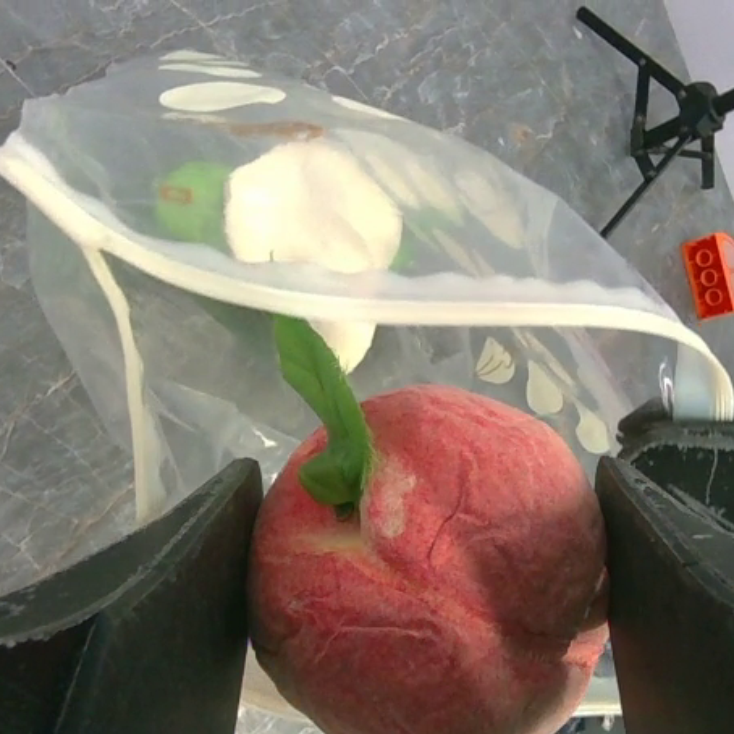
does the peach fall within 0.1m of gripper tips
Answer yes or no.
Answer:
Yes.
